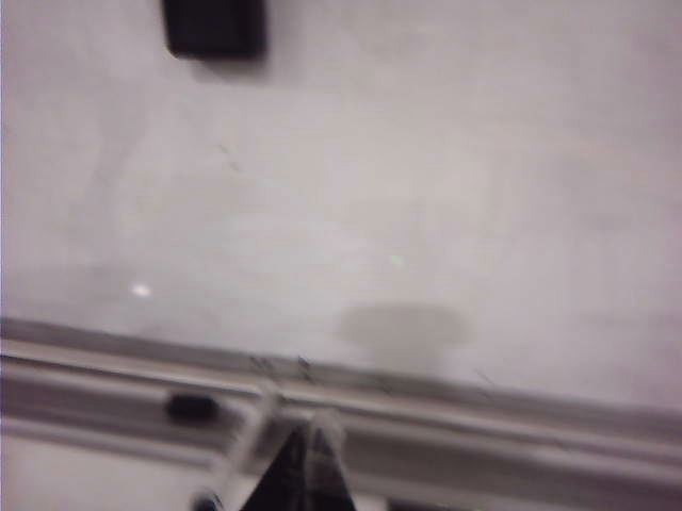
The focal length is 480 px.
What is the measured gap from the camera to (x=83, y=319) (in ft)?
1.26

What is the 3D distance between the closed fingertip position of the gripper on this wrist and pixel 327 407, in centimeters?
28.3

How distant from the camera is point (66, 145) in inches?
12.83

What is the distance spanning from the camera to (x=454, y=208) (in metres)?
0.30

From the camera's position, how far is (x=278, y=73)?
11.36 inches

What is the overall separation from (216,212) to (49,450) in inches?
8.06

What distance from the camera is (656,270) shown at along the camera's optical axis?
0.30 meters

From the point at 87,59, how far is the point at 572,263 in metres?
0.33

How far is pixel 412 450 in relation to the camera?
13.48 inches

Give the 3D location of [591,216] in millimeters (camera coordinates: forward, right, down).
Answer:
(295, 149, -23)

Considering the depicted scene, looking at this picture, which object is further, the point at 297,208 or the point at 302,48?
the point at 297,208

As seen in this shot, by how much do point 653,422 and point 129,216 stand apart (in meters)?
0.40

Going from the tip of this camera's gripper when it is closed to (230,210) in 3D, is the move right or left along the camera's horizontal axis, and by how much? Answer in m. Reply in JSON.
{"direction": "left", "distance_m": 0.070}

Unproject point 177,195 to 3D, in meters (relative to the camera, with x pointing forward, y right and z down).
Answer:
(0.329, -0.115, -0.040)

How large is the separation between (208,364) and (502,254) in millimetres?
234

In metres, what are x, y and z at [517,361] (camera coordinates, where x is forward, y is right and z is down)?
(0.341, 0.119, 0.076)

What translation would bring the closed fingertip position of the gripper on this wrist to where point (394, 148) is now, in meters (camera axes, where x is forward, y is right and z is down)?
(0.201, 0.038, -0.102)

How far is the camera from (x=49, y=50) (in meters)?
0.30

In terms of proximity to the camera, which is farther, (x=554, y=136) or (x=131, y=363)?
(x=131, y=363)

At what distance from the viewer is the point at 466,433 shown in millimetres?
359

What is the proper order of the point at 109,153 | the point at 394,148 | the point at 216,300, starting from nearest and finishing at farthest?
the point at 394,148
the point at 109,153
the point at 216,300

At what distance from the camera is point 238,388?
0.38m

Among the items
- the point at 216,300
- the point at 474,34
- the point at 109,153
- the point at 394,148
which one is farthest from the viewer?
the point at 216,300

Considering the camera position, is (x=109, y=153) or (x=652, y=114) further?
(x=109, y=153)

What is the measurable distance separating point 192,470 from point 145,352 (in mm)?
104

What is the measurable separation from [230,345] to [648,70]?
0.32 meters

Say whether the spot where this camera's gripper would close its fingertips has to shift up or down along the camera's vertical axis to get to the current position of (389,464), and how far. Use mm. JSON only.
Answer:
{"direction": "down", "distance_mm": 106}
